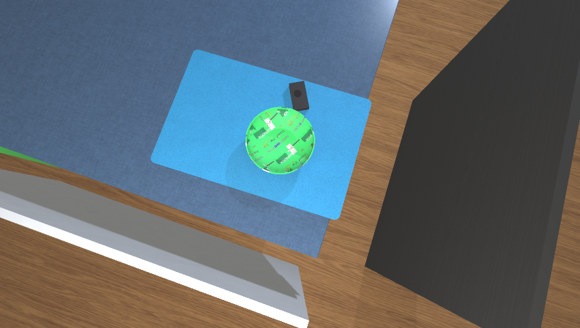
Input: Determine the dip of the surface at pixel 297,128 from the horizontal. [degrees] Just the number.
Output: 31
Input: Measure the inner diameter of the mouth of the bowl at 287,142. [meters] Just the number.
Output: 0.17
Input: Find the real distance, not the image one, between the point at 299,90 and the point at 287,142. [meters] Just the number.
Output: 0.15
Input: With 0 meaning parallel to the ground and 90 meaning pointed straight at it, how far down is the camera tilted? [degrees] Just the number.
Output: 79
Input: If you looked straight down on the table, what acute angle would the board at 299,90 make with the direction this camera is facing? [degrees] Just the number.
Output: 10
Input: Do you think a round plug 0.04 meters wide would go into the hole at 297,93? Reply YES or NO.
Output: NO
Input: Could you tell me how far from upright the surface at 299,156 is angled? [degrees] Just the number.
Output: 59
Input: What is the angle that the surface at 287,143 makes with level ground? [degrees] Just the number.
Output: 0
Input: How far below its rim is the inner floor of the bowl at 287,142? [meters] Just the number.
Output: 0.04
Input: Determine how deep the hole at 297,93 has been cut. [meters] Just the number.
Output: 0.01
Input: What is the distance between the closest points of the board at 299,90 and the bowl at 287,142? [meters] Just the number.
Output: 0.02
